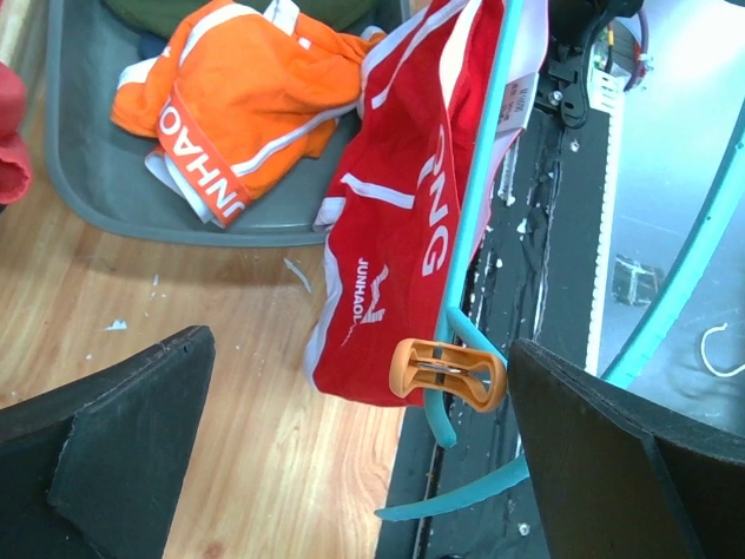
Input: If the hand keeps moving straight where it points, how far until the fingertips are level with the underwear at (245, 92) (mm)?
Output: 240 mm or so.
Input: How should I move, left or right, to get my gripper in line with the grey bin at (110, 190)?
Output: Left!
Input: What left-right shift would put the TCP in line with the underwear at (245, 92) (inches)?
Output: Approximately 3 in to the left.
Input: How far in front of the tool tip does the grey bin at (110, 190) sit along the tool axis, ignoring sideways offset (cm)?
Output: 21 cm ahead.
